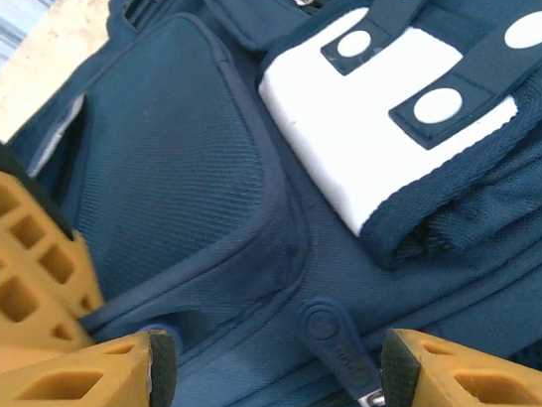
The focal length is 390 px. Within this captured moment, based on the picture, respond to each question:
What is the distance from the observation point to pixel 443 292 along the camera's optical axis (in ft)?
0.361

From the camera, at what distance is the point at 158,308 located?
4.02 inches

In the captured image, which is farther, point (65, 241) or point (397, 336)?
point (65, 241)

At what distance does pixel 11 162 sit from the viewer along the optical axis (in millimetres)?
114

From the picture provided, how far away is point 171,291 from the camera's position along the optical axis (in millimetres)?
101

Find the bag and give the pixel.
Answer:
[180, 170]

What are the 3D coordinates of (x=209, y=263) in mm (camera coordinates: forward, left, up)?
(101, 16, -16)

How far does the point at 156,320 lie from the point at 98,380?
0.116 feet

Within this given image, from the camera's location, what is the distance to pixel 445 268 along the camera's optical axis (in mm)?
111

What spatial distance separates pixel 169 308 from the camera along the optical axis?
103 millimetres

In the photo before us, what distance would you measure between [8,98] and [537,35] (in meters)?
0.523

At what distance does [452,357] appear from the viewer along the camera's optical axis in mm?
74

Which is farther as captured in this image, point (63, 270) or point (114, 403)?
point (63, 270)

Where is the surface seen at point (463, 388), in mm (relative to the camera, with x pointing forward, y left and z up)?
(65, -32, -31)

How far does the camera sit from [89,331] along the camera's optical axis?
4.05 inches

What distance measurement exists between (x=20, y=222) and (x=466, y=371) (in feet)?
0.365
